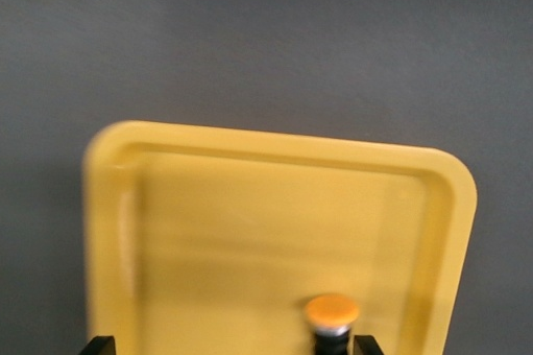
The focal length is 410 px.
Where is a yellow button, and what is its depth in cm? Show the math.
Location: (328, 310)
Edges: (306, 311), (358, 311)
Apparent size = 358 − 306 = 52 px
Physical size ≈ 3.8 cm
Distance from the camera = focal length × physical size / apparent size = 410 × 3.8 / 52 = 30.0 cm
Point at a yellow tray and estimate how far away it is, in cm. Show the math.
Location: (219, 227)
Edges: (88, 289), (456, 289)
Apparent size = 456 − 88 = 368 px
Physical size ≈ 27.1 cm
Distance from the camera = focal length × physical size / apparent size = 410 × 27.1 / 368 = 30.2 cm
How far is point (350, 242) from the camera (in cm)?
30.8
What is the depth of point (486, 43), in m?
0.267
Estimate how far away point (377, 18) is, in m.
0.269
